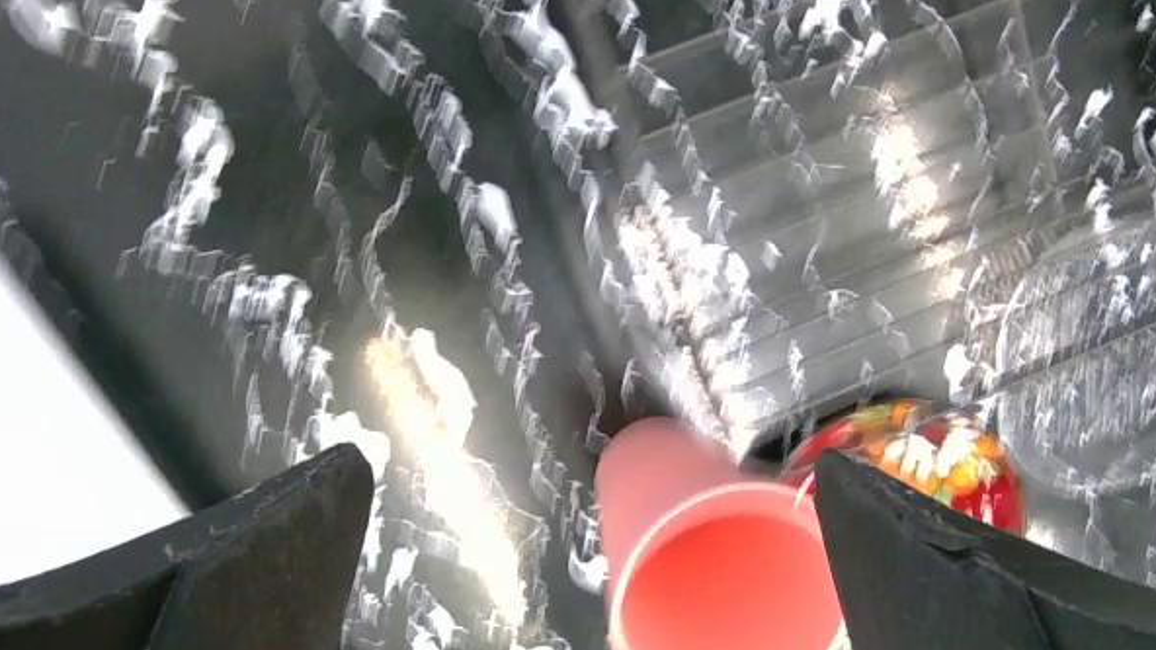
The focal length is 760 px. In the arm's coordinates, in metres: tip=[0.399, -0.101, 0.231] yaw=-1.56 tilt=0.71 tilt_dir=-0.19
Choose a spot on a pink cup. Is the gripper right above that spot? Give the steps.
Pink cup: at (723, 598)
Going straight down, the gripper lands at: (526, 323)
Gap right in the image ≈ 0.075 m
Gap up in the image ≈ -0.106 m
Image right, in the arm's axes = (cos(yaw), sin(yaw)) = (cos(-1.56), sin(-1.56)) = (0.011, -1.000)
Image up, in the arm's axes = (-sin(yaw), cos(yaw)) = (1.000, 0.011)
Move = gap right * image right + gap up * image up = 0.075 * (0.011, -1.000) + (-0.106) * (1.000, 0.011) = (-0.105, -0.076) m
Goal = tip + move = (0.399, -0.101) + (-0.105, -0.076) = (0.294, -0.177) m
Distance to move = sqrt((-0.105)^2 + (-0.076)^2) = 0.130 m
Lined up (within 0.02 m)? 0.130 >= 0.02, so no
